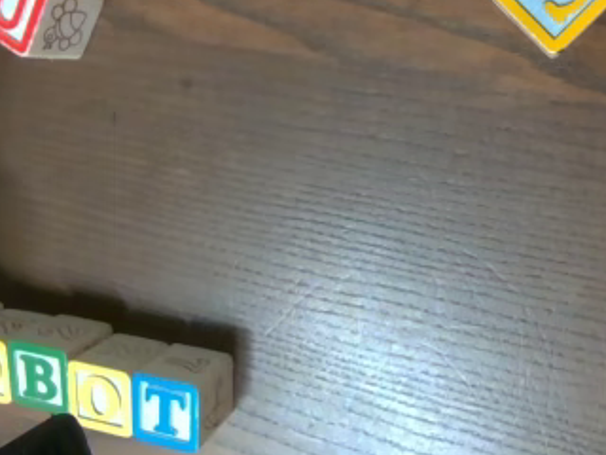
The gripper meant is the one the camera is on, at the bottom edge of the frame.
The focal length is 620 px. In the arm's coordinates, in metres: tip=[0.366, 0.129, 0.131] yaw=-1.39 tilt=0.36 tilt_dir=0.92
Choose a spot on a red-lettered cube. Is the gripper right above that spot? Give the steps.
Red-lettered cube: pixel (35, 6)
Spot straight below the gripper: (474, 257)
Gap right in the picture ≈ -0.153 m
Gap up in the picture ≈ 0.089 m
Picture right, in the arm's axes = (cos(yaw), sin(yaw)) = (cos(-1.39), sin(-1.39)) = (0.180, -0.984)
Picture up, in the arm's axes = (-sin(yaw), cos(yaw)) = (0.984, 0.180)
Move = gap right × picture right + gap up × picture up = -0.153 × (0.180, -0.984) + 0.089 × (0.984, 0.180) = (0.060, 0.167) m
Target = tip + move = (0.366, 0.129) + (0.060, 0.167) = (0.426, 0.296) m
Distance to move = √(0.060² + 0.167²) = 0.177 m
Lined up (within 0.02 m)? 0.177 ≥ 0.02, so no
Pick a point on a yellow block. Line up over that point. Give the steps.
Yellow block: pixel (97, 385)
Spot straight below the gripper: (474, 257)
Gap right in the picture ≈ -0.148 m
Gap up in the picture ≈ -0.057 m
Picture right, in the arm's axes = (cos(yaw), sin(yaw)) = (cos(-1.39), sin(-1.39)) = (0.180, -0.984)
Picture up, in the arm's axes = (-sin(yaw), cos(yaw)) = (0.984, 0.180)
Move = gap right × picture right + gap up × picture up = -0.148 × (0.180, -0.984) + (-0.057) × (0.984, 0.180) = (-0.083, 0.135) m
Target = tip + move = (0.366, 0.129) + (-0.083, 0.135) = (0.283, 0.264) m
Distance to move = √((-0.083)² + 0.135²) = 0.158 m
Already lined up (within 0.02 m)? 0.158 ≥ 0.02, so no
